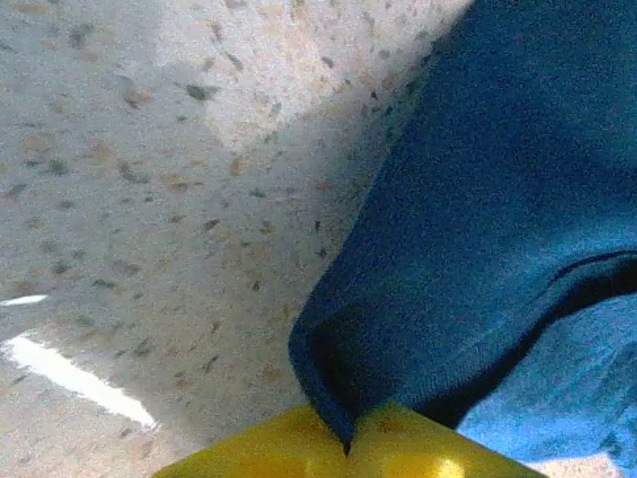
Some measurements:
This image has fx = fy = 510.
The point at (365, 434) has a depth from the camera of 0.075 meters.
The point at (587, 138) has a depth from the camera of 0.108 meters.
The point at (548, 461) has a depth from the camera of 0.185 meters.
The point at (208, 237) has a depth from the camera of 0.086 meters.
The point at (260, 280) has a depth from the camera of 0.094 meters.
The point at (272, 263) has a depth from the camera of 0.094 meters.
